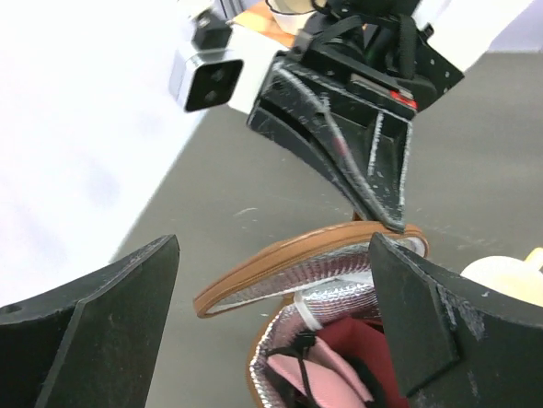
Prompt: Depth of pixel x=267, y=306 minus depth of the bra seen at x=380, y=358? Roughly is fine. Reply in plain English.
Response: Relative to the bra seen at x=380, y=358, pixel x=267, y=306 is further back by 6 in.

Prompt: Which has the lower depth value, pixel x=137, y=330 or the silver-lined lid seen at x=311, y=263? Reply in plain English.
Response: Between the silver-lined lid seen at x=311, y=263 and pixel x=137, y=330, the nearer to the camera turns out to be pixel x=137, y=330.

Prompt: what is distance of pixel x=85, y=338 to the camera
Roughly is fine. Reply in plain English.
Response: The z-distance from the camera to pixel x=85, y=338 is 3 in.

